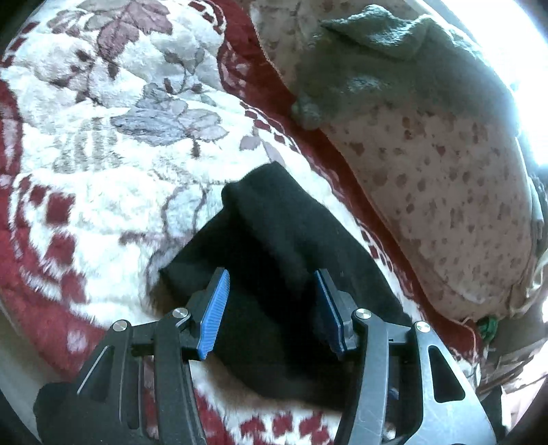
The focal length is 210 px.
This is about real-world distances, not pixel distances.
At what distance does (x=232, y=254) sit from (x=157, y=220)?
0.206 ft

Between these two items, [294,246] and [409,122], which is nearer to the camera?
[294,246]

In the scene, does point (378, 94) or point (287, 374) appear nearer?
point (287, 374)

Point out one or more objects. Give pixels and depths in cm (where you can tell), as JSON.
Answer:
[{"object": "speckled cushion", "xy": [445, 192], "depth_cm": 37.3}, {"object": "black pants", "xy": [274, 260], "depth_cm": 11.8}, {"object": "red-and-white floral blanket", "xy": [86, 192]}]

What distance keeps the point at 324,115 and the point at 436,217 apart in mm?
350

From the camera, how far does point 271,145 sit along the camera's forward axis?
269 mm

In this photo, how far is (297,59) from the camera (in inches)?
12.71

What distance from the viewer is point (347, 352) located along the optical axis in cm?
6.5

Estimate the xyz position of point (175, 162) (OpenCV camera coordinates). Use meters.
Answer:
(-0.083, -0.054, 0.164)

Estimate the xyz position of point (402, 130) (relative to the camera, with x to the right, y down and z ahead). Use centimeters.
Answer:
(27.5, -19.7, 34.8)

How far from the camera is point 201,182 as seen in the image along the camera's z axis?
0.17 m

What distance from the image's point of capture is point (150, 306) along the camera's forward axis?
0.366 ft

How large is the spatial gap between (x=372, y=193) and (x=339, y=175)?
9.7 centimetres

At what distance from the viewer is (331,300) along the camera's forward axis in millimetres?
89

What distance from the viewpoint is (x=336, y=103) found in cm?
32.1

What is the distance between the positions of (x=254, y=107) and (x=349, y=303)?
32.7 cm

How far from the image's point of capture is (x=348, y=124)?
36.2cm
